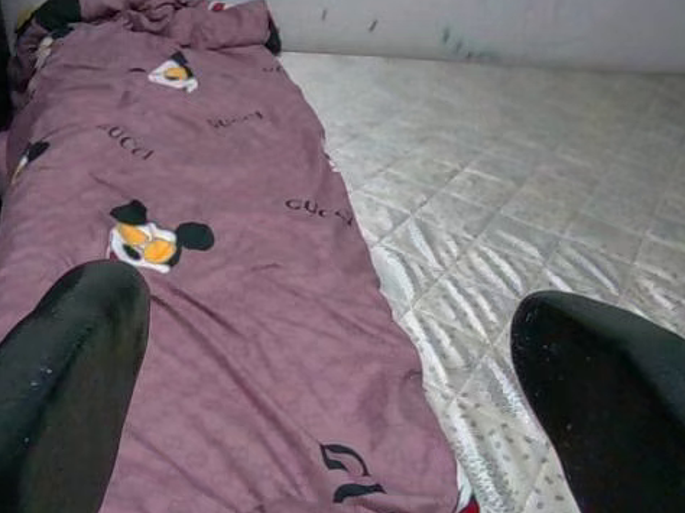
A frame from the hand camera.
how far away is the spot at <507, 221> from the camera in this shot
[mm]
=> ~852 millimetres
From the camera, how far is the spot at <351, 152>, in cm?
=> ~94.7 centimetres
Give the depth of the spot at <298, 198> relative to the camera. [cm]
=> ~76.5 centimetres
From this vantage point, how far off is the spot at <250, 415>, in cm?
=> ~48.6 centimetres
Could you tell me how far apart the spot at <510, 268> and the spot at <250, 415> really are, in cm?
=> ~41.6 centimetres
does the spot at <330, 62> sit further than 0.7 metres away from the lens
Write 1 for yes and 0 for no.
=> 1
